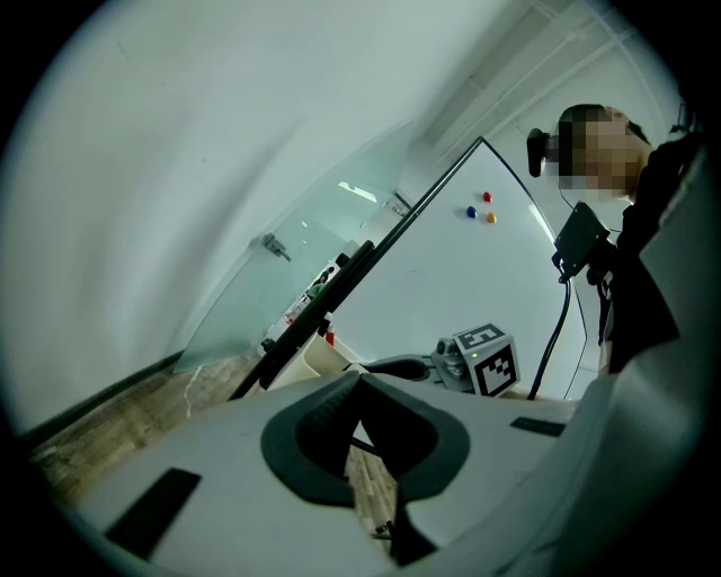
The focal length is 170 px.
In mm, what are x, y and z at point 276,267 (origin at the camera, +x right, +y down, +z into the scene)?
(-540, -130, 1033)

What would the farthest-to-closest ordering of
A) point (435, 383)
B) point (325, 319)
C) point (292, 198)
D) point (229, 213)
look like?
1. point (292, 198)
2. point (229, 213)
3. point (325, 319)
4. point (435, 383)

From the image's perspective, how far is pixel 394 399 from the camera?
0.240ft

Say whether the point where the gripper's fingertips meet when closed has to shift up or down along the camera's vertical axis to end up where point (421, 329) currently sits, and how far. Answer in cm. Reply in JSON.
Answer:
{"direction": "down", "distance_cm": 2.6}

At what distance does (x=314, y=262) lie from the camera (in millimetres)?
1539

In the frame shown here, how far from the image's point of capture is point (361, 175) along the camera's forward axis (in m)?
1.101

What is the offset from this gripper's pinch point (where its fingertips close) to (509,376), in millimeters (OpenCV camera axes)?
(157, 45, 29)

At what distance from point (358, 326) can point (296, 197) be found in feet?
2.529

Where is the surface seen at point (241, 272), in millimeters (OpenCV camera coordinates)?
(-598, -79, 758)

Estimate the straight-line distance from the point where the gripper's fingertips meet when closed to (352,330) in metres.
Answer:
0.182

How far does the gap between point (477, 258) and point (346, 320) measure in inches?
12.41

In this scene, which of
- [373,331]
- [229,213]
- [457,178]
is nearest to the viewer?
[373,331]

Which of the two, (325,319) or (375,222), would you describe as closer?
(325,319)

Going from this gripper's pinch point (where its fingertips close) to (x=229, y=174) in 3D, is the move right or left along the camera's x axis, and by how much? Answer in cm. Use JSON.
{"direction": "left", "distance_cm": 38.1}

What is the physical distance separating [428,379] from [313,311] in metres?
0.194

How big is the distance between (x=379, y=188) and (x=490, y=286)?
5.011ft

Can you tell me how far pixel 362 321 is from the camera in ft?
0.960

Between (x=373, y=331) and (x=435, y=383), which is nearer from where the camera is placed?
(x=435, y=383)

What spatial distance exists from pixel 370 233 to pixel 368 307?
1.924 metres

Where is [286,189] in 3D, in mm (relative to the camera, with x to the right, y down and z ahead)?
(-327, -438, 665)

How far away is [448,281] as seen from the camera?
0.321 m

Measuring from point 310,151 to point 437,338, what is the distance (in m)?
0.807

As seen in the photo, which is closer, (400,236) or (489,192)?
(400,236)

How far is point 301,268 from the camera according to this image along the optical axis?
1382 mm

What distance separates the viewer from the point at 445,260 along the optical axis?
32.3 cm

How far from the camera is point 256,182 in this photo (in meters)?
0.485

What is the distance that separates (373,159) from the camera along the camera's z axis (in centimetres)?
106.1
